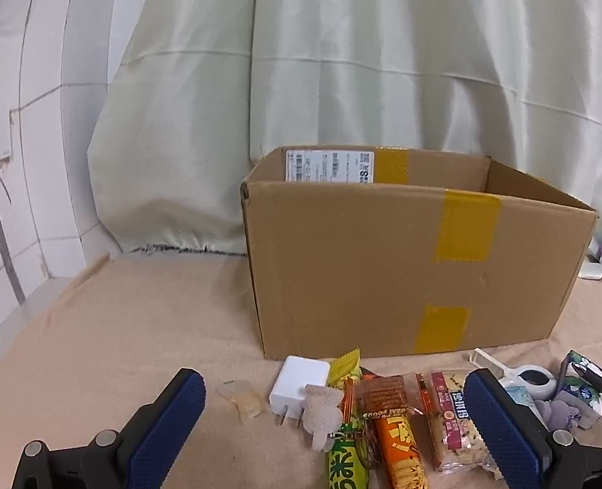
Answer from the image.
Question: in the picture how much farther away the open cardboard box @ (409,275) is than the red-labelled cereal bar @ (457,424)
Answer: 7.4 cm

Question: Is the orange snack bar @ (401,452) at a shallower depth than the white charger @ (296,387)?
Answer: yes

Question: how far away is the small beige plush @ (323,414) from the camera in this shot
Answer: 17.6 cm

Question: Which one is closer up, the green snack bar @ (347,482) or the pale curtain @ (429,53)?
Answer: the green snack bar

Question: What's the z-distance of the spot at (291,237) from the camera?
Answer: 22.4 cm

